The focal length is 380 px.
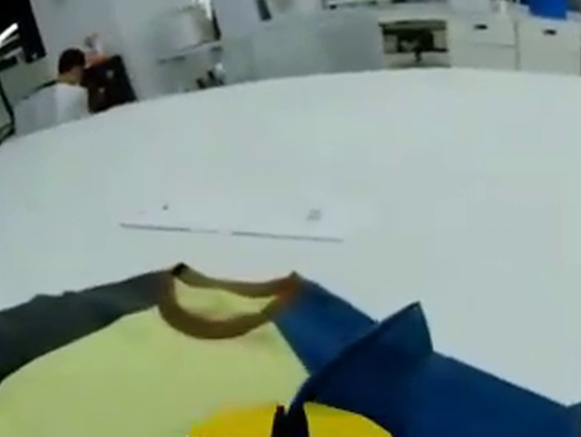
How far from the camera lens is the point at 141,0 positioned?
2.438 m

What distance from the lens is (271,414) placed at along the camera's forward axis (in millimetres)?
94

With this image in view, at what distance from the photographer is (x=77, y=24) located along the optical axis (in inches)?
94.02

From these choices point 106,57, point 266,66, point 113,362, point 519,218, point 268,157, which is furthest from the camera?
point 106,57

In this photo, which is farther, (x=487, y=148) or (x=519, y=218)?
(x=487, y=148)

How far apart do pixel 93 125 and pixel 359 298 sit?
40.31 inches

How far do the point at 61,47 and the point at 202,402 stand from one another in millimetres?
3368

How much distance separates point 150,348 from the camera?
273 mm

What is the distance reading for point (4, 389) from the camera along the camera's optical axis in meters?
0.246

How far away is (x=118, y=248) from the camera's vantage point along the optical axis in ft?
1.361

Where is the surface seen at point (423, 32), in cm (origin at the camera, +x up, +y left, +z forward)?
(171.2, -123.1, 304.6)

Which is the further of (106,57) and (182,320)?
(106,57)

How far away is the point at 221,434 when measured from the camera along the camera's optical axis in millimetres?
83

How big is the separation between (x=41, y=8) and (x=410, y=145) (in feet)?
11.318

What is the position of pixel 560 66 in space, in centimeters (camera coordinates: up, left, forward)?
(83.1, -147.3, 155.6)

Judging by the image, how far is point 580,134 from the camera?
411mm

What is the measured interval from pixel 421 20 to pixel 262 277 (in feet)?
6.642
